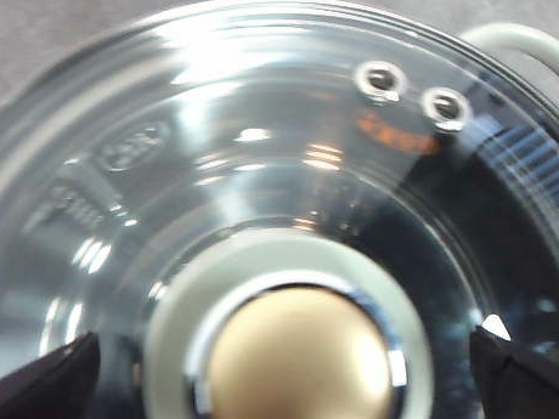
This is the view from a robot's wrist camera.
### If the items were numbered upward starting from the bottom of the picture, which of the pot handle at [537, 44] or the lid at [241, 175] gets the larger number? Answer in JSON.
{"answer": "the pot handle"}

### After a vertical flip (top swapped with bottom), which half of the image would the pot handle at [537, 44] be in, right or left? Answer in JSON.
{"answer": "right"}

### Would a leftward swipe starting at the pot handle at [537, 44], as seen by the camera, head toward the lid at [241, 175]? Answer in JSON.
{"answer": "yes"}

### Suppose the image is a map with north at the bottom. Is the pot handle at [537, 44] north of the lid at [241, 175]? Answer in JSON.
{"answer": "no"}

